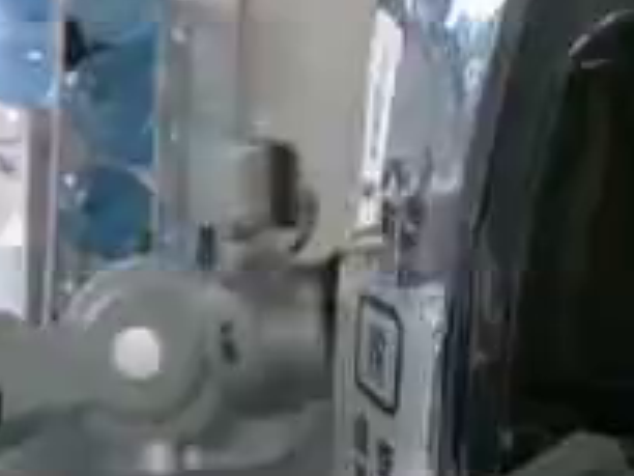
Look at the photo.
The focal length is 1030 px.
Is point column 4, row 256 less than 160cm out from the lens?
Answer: No
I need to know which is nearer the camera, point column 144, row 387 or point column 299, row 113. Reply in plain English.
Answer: Point column 144, row 387, I think.
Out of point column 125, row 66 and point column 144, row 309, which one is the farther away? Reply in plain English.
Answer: point column 125, row 66
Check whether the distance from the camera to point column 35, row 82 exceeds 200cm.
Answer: Yes
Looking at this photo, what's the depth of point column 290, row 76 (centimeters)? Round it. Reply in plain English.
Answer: I'd say 359cm.
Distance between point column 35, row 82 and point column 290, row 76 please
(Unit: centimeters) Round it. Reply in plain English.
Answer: Estimated: 88cm.
